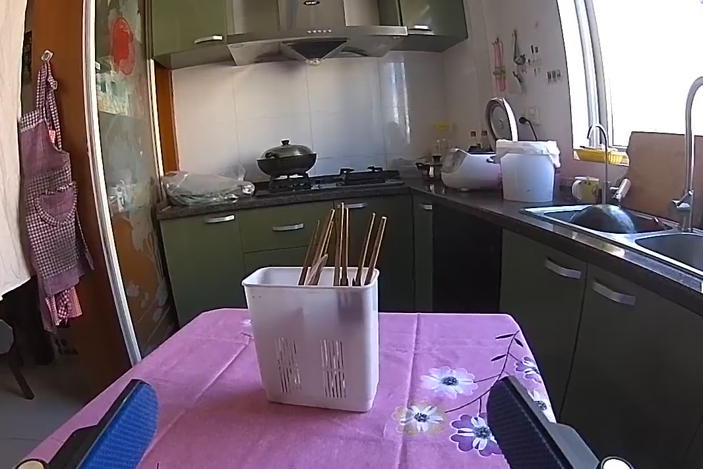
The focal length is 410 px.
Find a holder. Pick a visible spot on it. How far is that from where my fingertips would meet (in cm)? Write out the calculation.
Where the fingertips would meet: at (320, 385), depth ≈ 12.9 cm
Holder: at (315, 339), depth ≈ 43.4 cm
Forward = object depth - fingertip depth = 43.4 - 12.9 = 30.5 cm
Right of the fingertips ≈ -0.3 cm
Down from the fingertips ≈ 3.5 cm
Straight-line distance = √(forward² + right² + down²) = √(30.5² + (-0.3)² + 3.5²) = 30.7 cm
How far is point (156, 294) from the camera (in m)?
1.866
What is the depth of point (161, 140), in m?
2.094
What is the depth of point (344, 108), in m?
2.371
